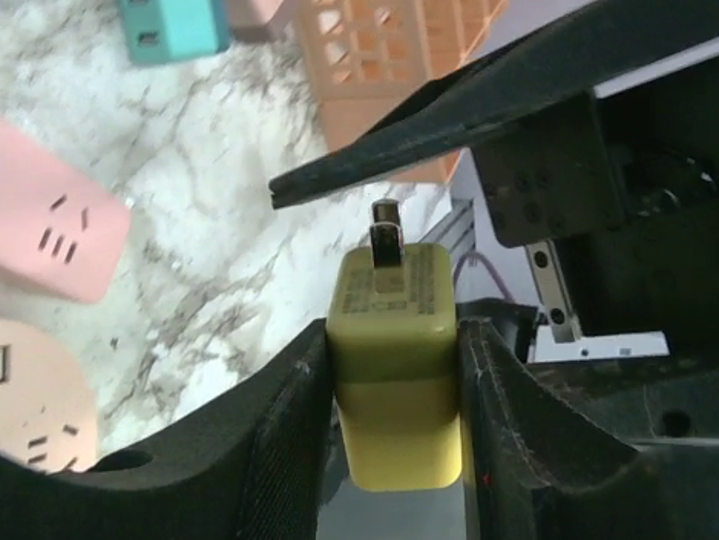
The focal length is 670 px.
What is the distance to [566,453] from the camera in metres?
0.074

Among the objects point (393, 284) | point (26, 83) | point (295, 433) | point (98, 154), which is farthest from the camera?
point (98, 154)

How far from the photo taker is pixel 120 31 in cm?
31.0

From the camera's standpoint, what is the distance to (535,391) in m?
0.098

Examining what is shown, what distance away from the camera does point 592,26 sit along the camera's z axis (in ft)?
0.500

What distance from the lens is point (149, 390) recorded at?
34.6 centimetres

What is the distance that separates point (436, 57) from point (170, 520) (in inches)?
19.21

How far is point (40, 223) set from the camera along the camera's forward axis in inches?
9.75

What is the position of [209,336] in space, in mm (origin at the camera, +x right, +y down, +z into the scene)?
(-83, 37, 385)

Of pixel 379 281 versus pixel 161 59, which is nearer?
pixel 379 281

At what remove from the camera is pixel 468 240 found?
0.838 m

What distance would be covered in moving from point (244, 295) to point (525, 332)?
218 millimetres

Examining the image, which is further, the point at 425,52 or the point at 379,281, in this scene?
the point at 425,52

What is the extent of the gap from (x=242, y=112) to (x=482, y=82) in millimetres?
263

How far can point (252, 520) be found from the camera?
0.234 feet

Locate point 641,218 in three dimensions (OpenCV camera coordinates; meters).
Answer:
(0.081, -0.015, 0.182)

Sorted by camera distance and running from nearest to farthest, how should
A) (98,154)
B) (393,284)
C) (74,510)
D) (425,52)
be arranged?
(74,510) < (393,284) < (98,154) < (425,52)

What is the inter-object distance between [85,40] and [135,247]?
0.095 metres

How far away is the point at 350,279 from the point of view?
148mm

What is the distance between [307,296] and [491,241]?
0.415 meters

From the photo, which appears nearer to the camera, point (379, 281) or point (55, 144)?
point (379, 281)

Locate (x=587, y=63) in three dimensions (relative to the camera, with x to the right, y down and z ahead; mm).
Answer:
(55, -50, 154)
